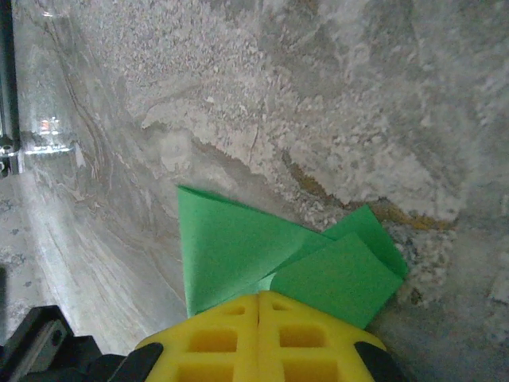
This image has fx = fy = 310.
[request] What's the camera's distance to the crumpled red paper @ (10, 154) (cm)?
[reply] I can't spot any crumpled red paper.
